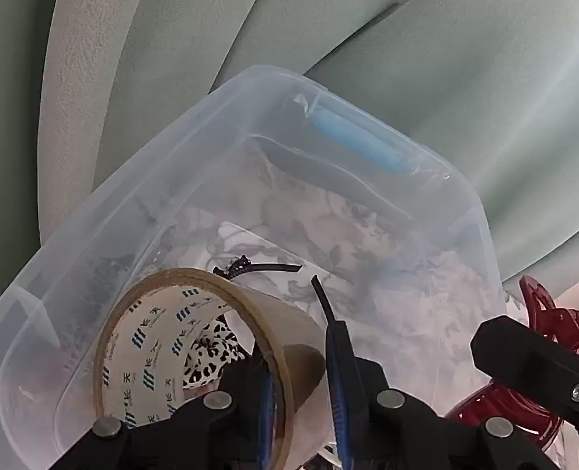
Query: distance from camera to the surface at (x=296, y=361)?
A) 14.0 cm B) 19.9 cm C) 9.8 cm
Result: C
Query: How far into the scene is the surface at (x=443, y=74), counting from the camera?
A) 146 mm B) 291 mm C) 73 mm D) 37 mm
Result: B
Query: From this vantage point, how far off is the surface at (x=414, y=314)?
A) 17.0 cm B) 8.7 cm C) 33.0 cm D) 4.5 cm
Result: C
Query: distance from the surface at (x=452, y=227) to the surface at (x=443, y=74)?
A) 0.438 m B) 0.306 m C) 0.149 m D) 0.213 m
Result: C
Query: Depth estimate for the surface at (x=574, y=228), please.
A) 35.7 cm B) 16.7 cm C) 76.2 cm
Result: A
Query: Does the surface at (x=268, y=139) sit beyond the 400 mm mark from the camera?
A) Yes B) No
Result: B
